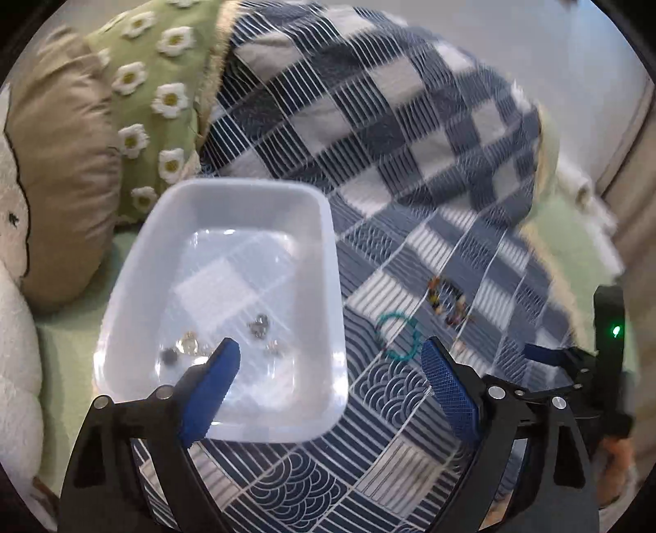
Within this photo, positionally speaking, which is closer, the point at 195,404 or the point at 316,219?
the point at 195,404

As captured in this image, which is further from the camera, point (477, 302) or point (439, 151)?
point (439, 151)

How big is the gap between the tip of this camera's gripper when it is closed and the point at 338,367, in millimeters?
65

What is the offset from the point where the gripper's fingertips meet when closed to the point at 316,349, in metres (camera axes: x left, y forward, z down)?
(0.009, 0.084, 0.032)

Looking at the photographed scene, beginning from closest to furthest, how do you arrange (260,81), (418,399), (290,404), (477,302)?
(290,404) < (418,399) < (260,81) < (477,302)

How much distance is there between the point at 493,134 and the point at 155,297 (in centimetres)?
60.8

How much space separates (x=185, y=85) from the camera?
0.205 metres

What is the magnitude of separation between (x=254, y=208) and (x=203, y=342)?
180 millimetres

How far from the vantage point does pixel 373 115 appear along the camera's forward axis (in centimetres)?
33.9

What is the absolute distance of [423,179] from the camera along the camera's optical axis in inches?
16.38

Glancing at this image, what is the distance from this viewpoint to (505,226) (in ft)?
1.516

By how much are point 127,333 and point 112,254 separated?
0.585ft

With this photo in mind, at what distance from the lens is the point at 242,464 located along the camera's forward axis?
17.0cm

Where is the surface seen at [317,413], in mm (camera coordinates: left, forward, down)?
(7, 165, 103)

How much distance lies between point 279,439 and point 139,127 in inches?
13.79

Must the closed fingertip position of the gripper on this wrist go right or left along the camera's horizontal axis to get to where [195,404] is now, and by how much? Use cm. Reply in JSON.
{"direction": "left", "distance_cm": 4.3}

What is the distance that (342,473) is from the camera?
7.26 inches

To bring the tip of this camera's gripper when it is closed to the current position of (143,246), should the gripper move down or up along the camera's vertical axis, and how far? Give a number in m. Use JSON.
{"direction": "up", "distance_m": 0.062}

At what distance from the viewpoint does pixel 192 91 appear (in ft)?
0.737

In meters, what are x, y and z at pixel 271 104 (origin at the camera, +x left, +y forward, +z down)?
(0.084, 0.309, -0.250)

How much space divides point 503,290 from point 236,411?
442 mm

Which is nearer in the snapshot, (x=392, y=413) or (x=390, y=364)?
(x=392, y=413)

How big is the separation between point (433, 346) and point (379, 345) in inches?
7.02

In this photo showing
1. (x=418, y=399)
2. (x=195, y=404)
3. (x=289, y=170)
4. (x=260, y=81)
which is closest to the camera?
(x=195, y=404)

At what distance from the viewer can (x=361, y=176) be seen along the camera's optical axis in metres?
0.407

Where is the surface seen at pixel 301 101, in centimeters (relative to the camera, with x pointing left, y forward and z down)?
(3.8, 31.2, -25.4)

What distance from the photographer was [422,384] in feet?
0.825
